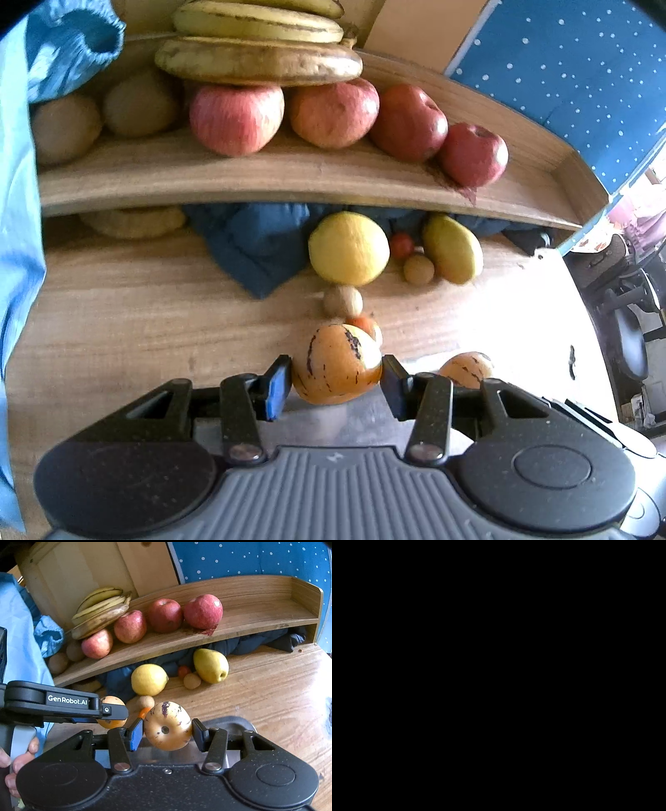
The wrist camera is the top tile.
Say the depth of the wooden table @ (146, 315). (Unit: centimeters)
19.0 cm
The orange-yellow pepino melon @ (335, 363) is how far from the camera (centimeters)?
12.6 cm
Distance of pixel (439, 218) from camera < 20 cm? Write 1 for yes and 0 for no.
0
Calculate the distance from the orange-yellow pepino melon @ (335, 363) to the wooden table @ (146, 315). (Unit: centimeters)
14.9 cm
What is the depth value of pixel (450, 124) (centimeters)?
28.1 cm
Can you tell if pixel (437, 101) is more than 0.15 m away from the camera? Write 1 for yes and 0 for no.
1
